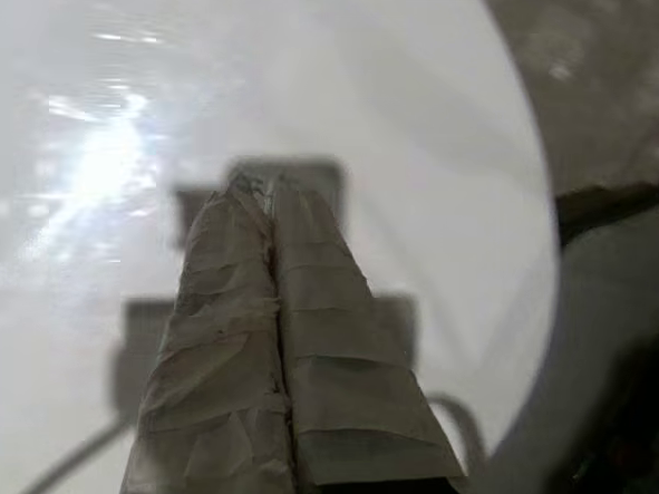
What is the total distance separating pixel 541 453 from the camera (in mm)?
570

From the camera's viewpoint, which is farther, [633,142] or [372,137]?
[633,142]

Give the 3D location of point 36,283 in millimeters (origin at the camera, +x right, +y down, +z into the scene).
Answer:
(-127, 16, 300)

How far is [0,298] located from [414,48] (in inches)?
8.22

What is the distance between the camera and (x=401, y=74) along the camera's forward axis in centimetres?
32.1

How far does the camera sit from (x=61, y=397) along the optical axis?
305 millimetres

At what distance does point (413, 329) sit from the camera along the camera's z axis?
0.327 metres

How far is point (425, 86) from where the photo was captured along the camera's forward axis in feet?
1.058

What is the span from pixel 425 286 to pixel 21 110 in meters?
0.191

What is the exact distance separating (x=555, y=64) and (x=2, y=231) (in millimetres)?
728

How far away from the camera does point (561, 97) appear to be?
2.870ft

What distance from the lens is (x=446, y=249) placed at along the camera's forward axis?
1.074ft

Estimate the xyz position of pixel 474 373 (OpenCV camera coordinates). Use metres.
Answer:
(0.061, 0.055, 0.332)

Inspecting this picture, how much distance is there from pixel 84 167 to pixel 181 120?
4.7cm

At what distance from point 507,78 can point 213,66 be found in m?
0.125

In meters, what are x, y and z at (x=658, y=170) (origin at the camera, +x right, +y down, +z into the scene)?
(0.356, -0.085, 0.880)

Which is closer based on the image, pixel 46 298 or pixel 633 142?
pixel 46 298

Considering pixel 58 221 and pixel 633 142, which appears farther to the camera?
pixel 633 142

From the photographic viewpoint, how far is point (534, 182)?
32.9cm

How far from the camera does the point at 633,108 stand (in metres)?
0.879

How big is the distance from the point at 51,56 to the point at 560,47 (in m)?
0.706
